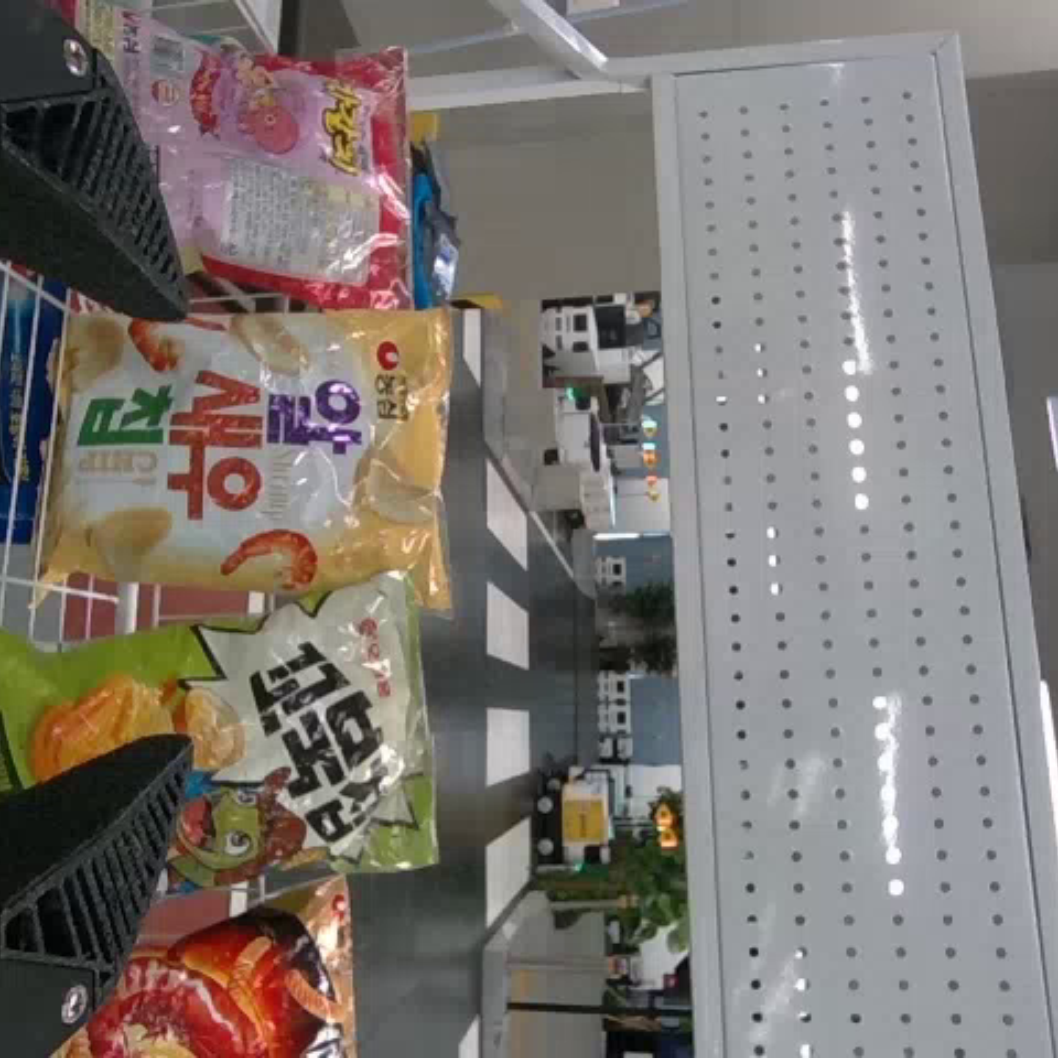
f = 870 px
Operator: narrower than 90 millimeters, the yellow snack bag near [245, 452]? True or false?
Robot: False.
